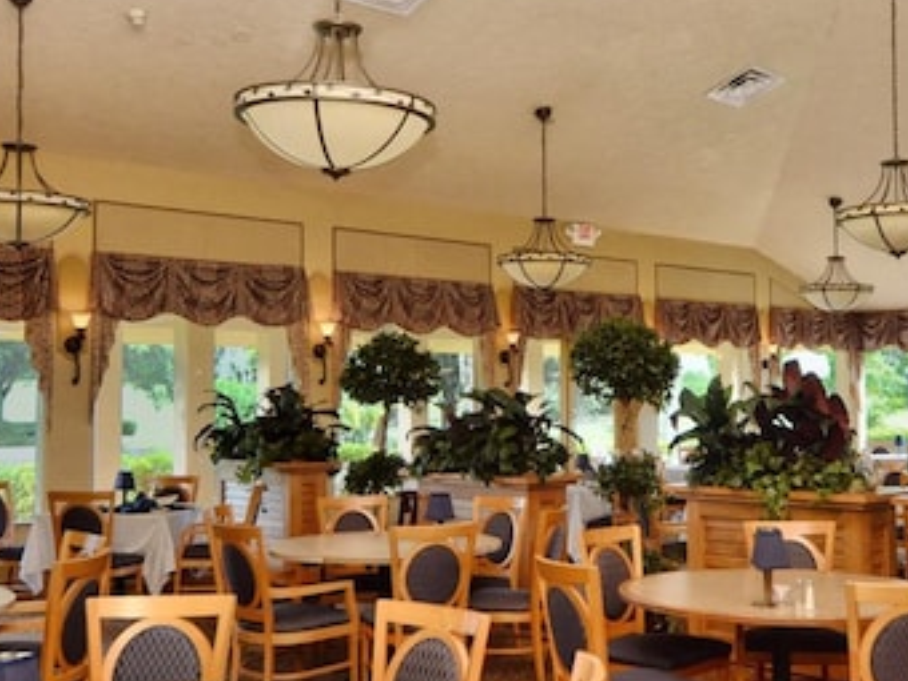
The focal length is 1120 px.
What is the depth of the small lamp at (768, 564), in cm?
404.7
